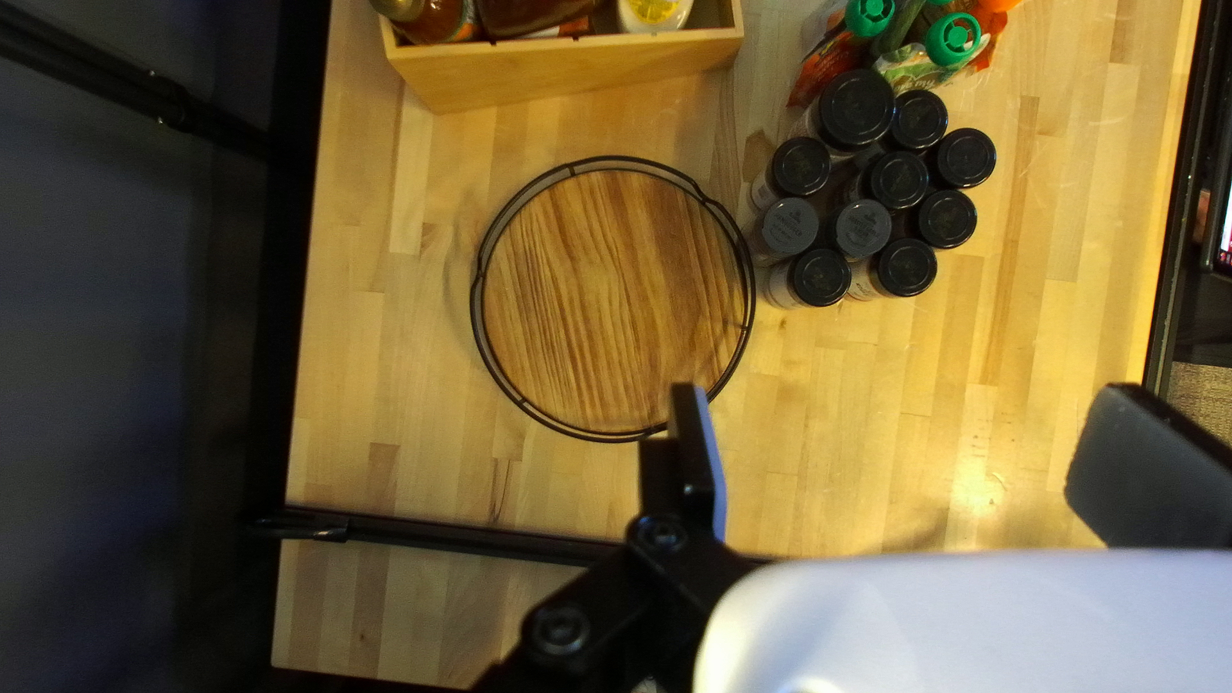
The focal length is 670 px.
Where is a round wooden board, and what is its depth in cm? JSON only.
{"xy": [613, 301], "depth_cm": 58.6}
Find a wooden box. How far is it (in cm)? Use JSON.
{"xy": [464, 76], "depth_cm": 52.9}
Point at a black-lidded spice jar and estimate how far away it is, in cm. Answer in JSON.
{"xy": [810, 278], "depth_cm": 50.0}
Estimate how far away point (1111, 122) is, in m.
0.596
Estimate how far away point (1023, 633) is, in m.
0.070
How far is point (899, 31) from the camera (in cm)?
45.8
